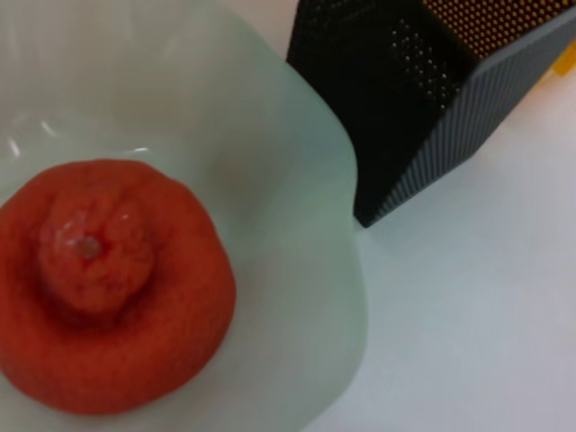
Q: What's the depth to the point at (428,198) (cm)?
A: It's about 25.7 cm away.
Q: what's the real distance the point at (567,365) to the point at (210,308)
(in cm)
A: 15.5 cm or so.
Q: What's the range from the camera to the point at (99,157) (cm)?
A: Close to 23.9 cm.
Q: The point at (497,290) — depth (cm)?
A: Around 24.2 cm.
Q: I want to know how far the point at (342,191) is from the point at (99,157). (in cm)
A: Roughly 11.3 cm in a straight line.
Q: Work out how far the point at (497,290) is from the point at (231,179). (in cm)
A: Around 12.5 cm.
